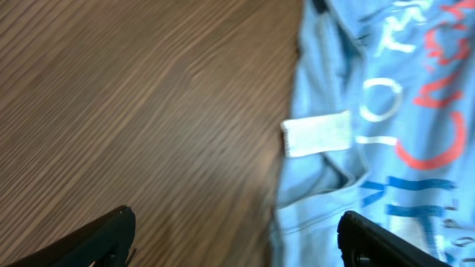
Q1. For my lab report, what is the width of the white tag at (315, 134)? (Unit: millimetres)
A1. Roughly 25 mm.

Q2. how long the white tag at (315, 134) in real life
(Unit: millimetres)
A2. around 49 mm

